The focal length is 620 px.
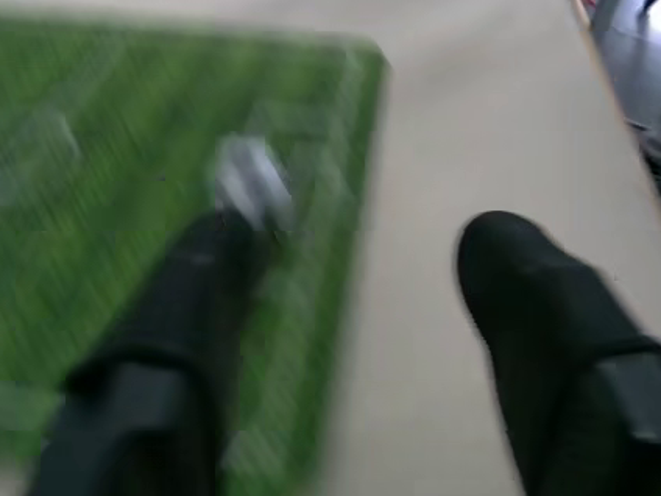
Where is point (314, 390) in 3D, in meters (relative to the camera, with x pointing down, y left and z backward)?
(0.033, 0.004, -0.143)

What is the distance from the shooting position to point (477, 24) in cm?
27.5

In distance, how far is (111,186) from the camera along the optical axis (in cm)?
19.2

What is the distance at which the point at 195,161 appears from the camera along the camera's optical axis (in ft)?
0.659

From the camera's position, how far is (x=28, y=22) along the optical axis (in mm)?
267

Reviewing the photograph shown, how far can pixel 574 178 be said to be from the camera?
0.202 m

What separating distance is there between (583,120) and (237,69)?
13.3 cm

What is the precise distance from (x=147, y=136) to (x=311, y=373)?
110mm

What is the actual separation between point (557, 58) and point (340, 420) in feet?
0.624

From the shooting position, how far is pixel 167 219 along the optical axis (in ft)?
0.595

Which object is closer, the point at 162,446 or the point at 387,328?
the point at 162,446

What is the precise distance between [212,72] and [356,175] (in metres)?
0.084

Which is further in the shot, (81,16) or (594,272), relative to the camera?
(81,16)

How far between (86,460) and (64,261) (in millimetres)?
119

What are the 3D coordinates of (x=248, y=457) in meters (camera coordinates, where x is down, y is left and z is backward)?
(0.044, 0.017, -0.132)

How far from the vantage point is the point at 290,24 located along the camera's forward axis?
0.891 feet

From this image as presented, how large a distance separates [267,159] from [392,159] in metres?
0.042

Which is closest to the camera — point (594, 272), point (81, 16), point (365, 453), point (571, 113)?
point (594, 272)

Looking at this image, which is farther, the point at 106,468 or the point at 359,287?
the point at 359,287

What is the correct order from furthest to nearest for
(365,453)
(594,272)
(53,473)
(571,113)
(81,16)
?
(81,16) > (571,113) > (365,453) > (594,272) > (53,473)

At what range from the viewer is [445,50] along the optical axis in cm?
25.8

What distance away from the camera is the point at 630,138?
21.9cm

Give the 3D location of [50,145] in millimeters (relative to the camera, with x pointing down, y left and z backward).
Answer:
(-35, 95, -205)
